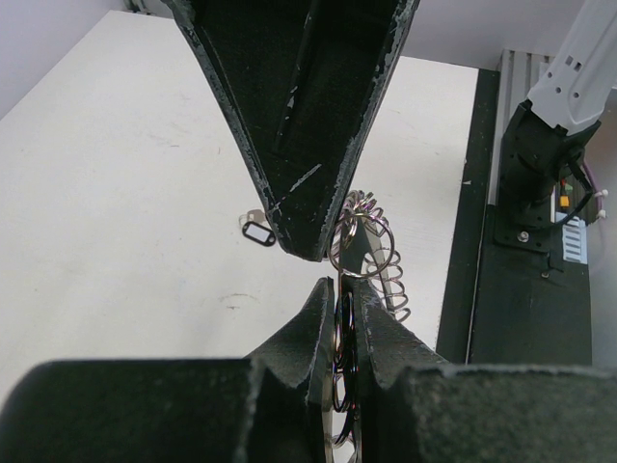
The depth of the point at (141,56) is 75.2 centimeters.
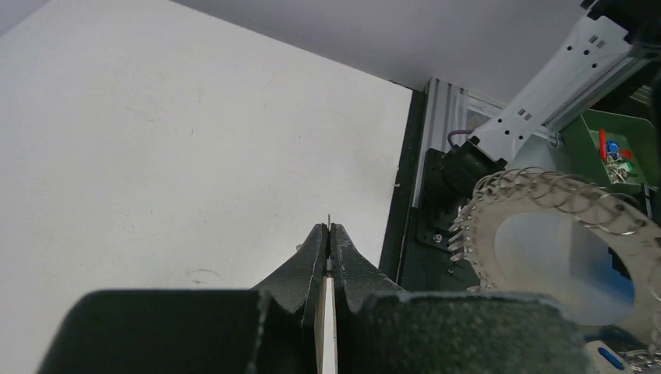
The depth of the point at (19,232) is 41.7 centimeters.
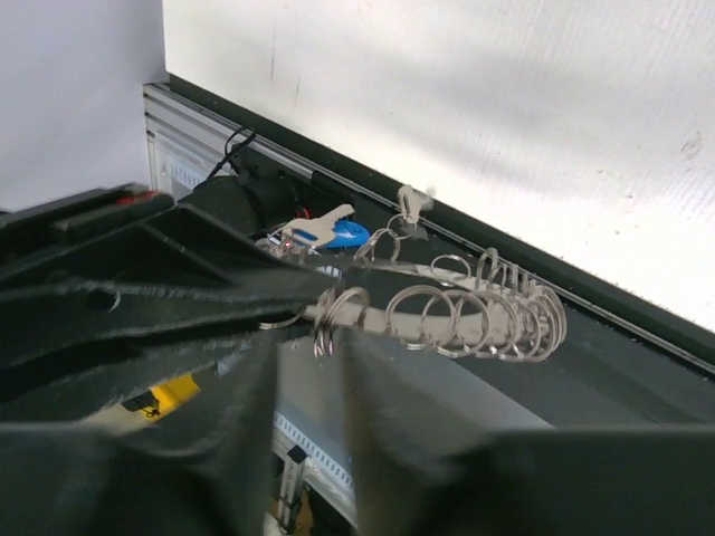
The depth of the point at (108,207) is 17.8 centimeters.
